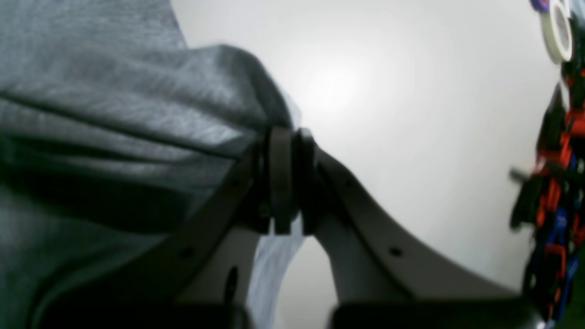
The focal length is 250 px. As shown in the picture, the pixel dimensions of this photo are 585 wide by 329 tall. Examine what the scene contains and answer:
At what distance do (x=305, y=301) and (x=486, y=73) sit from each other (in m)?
0.377

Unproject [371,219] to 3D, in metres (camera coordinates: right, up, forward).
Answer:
(0.021, -0.015, 0.069)

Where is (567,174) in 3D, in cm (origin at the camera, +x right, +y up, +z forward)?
(44.0, -1.6, 39.5)

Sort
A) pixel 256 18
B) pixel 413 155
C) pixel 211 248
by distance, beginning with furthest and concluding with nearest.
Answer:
pixel 413 155 > pixel 256 18 > pixel 211 248

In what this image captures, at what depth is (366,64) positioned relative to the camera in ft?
0.793

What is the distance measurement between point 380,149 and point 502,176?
0.830 ft

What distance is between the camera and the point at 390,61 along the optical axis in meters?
0.257

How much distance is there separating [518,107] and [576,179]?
0.164 m

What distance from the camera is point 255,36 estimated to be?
0.621 feet

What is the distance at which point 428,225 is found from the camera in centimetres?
29.4

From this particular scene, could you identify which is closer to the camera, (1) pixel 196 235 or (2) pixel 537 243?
(1) pixel 196 235

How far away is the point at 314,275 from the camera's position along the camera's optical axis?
21.6 cm

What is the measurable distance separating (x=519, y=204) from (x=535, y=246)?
107mm

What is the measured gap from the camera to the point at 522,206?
0.376 m

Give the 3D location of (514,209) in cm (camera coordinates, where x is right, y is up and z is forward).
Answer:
(34.5, -7.0, 38.7)

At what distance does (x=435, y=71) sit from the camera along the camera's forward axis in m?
0.291

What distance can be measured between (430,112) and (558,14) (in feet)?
1.195

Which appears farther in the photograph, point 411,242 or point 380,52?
point 380,52

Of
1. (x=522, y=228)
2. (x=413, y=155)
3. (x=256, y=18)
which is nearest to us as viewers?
(x=256, y=18)

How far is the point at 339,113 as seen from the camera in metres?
0.228

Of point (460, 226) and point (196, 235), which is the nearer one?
point (196, 235)

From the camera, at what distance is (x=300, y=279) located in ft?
0.688

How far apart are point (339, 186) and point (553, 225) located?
52.9 cm
